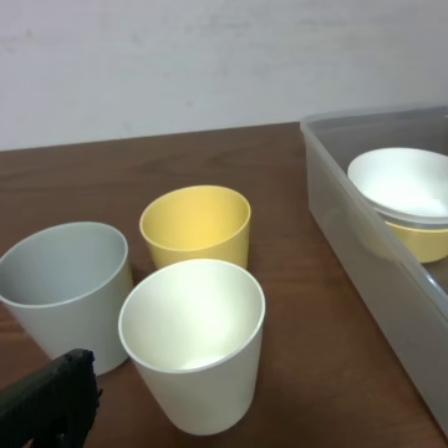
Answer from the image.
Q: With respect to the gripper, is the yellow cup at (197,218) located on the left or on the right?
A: Left
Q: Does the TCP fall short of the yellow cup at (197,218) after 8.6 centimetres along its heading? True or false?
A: True
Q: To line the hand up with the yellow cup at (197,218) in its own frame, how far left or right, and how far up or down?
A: Left 6.5 centimetres; down 6.2 centimetres
